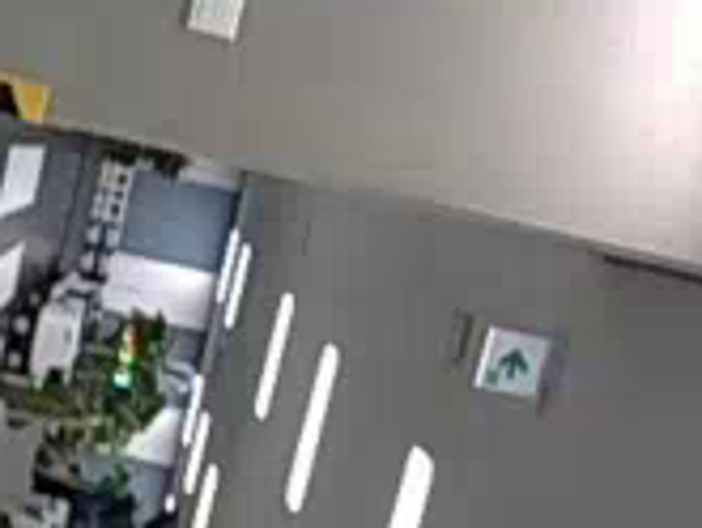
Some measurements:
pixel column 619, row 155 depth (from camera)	246.0 centimetres
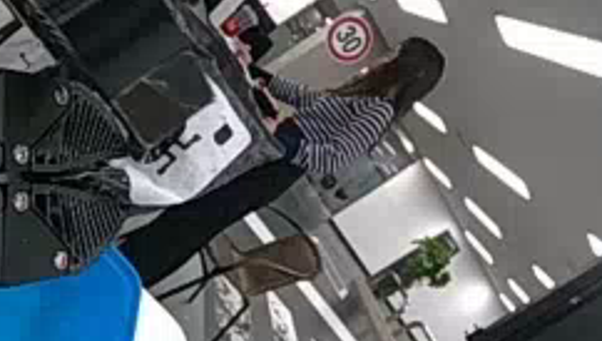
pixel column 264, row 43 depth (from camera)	251.4 centimetres
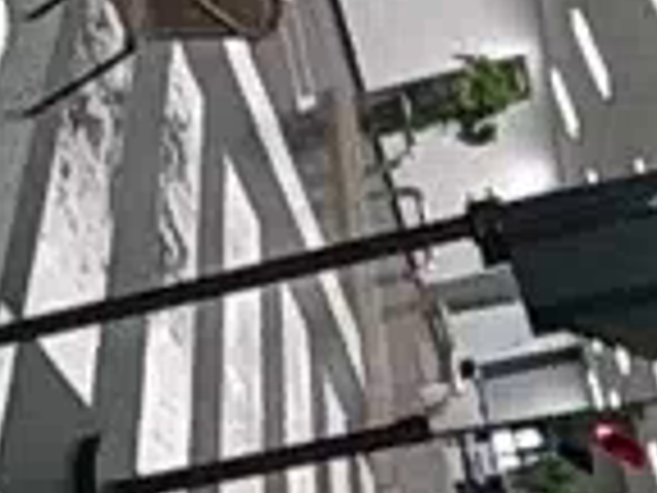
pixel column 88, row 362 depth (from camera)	275.0 centimetres
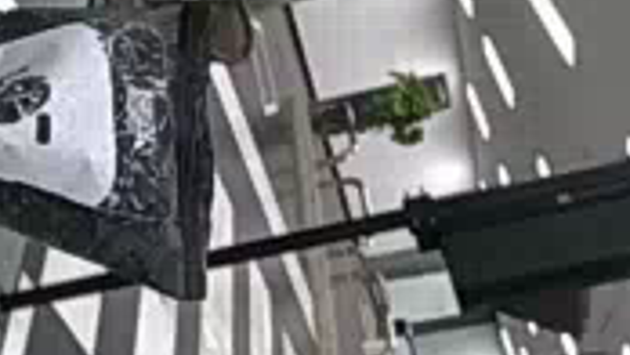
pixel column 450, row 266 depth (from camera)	193.4 centimetres
